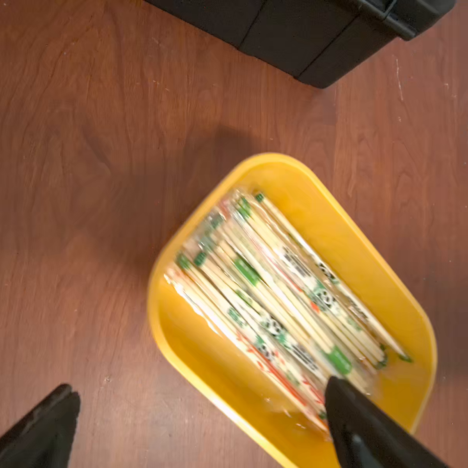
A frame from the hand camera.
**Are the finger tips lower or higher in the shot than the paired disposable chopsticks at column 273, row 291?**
Lower.

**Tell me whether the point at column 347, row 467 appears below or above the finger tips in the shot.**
Below.

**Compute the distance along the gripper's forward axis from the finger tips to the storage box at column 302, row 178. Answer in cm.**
Roughly 14.0cm.

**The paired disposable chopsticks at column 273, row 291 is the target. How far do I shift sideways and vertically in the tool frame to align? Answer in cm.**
Right 6.2cm, then down 6.0cm.

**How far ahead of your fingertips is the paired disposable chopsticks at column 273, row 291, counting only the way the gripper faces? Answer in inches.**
Roughly 5.1in.

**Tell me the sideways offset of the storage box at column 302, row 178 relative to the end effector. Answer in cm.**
Right 7.6cm.

